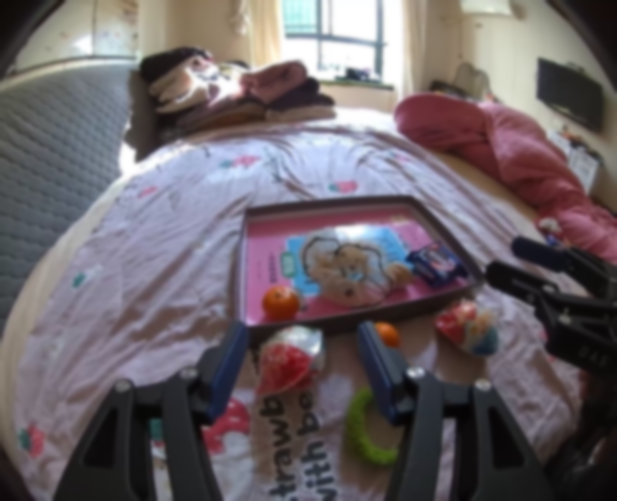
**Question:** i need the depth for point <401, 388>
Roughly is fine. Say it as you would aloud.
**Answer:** seven centimetres

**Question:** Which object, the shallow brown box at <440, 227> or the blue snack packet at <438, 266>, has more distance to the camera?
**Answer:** the shallow brown box

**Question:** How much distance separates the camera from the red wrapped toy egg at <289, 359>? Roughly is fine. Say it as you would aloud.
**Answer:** seventeen centimetres

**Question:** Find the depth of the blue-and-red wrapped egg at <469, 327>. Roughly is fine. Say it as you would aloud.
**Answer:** eighteen centimetres

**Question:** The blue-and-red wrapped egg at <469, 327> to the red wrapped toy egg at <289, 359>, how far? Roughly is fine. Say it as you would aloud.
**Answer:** seventeen centimetres

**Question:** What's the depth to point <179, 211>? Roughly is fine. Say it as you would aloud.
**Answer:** forty-two centimetres

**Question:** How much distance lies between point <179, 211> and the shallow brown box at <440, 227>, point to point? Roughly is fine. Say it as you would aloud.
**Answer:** forty-seven centimetres

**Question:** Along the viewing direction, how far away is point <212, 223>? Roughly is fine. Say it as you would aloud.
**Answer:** thirty-eight centimetres

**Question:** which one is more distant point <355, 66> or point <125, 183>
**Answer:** point <355, 66>

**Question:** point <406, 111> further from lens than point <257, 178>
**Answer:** yes

